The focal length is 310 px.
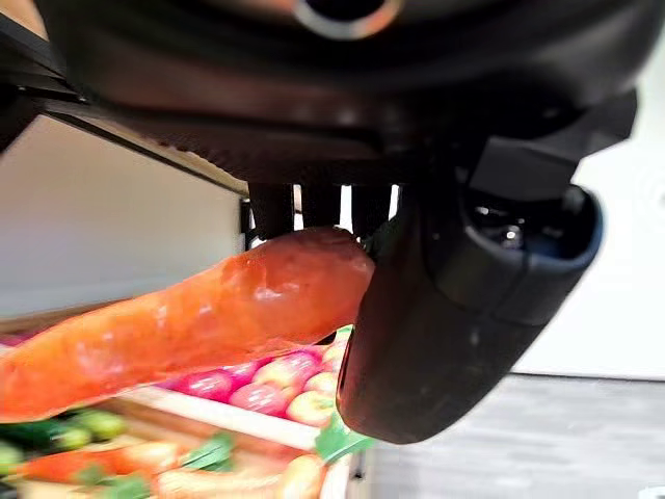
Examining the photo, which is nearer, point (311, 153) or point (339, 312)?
point (311, 153)

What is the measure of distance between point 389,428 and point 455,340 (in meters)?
0.041

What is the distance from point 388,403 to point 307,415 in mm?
323

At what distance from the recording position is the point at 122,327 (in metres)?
0.097

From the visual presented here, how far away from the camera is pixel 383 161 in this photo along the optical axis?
2.40 inches

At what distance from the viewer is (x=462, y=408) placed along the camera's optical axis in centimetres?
7.5

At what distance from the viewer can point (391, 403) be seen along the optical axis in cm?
8.1

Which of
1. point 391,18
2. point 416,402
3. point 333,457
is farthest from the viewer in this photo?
point 333,457

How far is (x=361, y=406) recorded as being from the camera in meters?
0.090

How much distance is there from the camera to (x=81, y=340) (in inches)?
3.85

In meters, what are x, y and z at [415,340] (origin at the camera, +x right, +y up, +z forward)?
(0.014, -0.017, 0.068)

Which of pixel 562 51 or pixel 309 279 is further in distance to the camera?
pixel 309 279

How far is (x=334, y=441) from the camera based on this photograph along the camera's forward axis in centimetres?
32.4

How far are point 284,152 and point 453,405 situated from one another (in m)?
0.068

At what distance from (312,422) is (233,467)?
89mm

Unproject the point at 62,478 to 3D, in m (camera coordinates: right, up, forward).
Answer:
(-0.254, -0.193, 0.274)

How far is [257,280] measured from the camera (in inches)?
3.61
